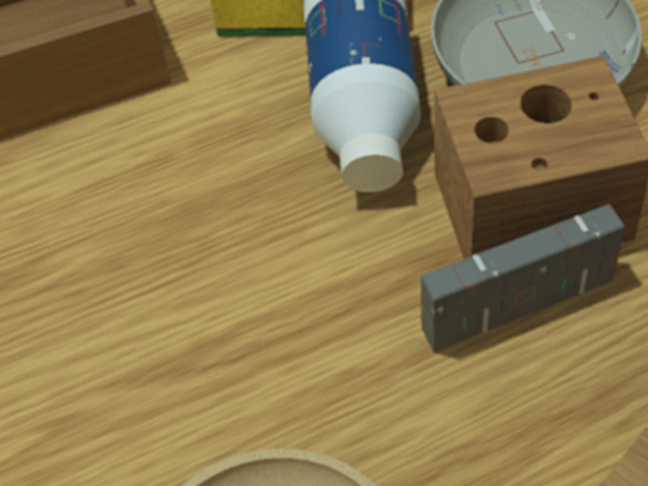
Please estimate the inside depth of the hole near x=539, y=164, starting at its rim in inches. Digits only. 0.2
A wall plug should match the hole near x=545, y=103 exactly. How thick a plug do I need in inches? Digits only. 1.0
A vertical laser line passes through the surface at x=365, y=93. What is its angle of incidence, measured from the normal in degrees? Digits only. 33
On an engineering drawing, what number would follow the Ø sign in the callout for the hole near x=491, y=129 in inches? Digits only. 0.6
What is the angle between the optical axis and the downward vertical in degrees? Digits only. 35
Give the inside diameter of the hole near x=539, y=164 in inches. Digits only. 0.3
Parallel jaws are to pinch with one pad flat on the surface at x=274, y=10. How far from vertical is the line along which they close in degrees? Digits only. 90
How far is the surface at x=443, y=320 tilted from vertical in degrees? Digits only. 0
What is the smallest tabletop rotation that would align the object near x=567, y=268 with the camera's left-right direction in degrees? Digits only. 21
